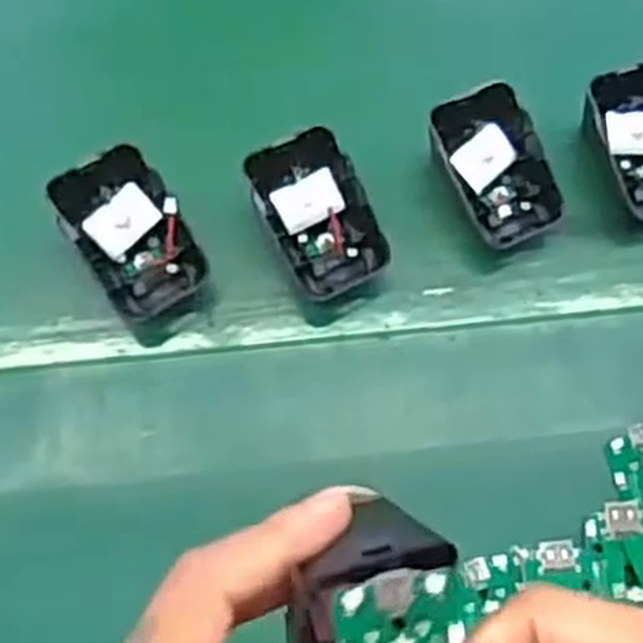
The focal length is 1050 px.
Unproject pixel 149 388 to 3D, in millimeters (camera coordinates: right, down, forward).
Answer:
(-69, 26, 437)

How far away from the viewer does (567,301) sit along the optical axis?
460 millimetres

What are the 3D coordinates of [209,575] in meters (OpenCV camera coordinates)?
(-0.026, 0.060, 0.263)

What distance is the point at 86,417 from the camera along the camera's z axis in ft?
1.422

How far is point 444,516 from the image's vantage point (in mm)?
425

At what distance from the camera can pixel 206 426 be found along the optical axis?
0.430 m

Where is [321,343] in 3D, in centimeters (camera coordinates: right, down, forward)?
(0.1, 0.8, 44.6)

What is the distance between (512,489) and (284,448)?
0.308 feet

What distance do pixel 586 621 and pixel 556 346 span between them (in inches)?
7.69

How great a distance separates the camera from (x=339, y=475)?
425mm

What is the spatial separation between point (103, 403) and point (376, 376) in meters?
0.111

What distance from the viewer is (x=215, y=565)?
0.265 m

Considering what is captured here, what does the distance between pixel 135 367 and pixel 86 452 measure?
0.127 feet

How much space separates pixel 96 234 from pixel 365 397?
0.435 feet

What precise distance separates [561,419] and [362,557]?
18.2 centimetres

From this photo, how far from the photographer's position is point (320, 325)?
1.518 ft

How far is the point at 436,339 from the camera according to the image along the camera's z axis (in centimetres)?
44.1

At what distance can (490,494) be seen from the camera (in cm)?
42.8
